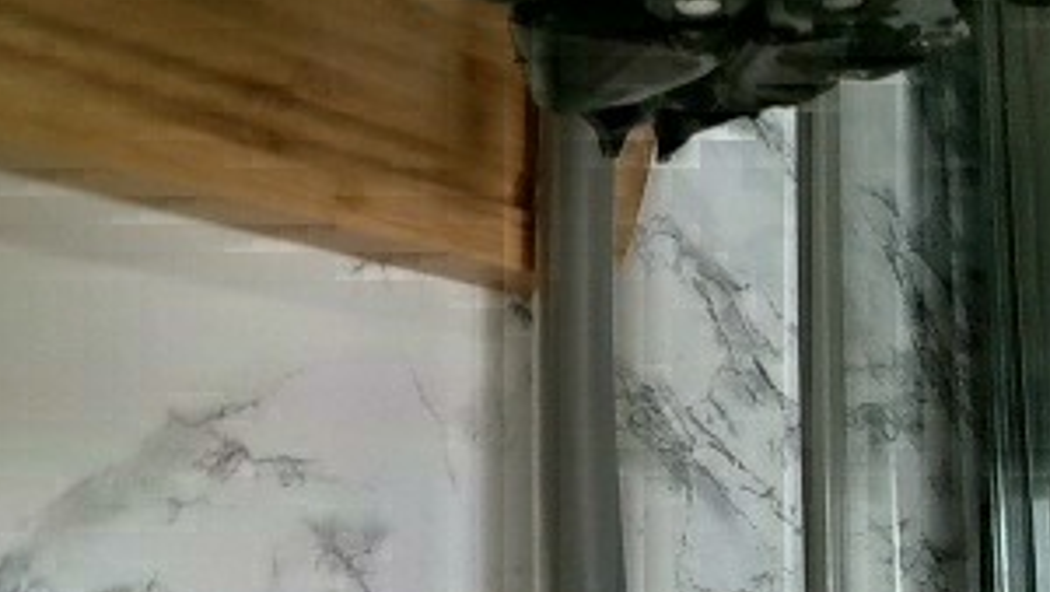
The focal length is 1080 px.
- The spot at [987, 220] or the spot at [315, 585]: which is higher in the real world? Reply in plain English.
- It's the spot at [987, 220].
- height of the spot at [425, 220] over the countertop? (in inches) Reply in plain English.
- It's 0.7 inches up.
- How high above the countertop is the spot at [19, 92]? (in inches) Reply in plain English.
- It's 0.7 inches up.
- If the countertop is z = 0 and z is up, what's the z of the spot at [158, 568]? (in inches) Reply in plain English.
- Its height is 0.0 inches.
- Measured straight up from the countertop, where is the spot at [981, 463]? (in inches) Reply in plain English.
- Its height is 0.8 inches.
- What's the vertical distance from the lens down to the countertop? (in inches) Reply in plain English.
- The camera is at 8.1 inches.
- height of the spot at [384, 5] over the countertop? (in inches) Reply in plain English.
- It's 0.7 inches up.
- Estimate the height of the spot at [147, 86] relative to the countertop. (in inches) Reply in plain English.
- It's 0.7 inches up.
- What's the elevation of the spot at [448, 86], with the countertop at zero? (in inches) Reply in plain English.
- It's 0.7 inches up.
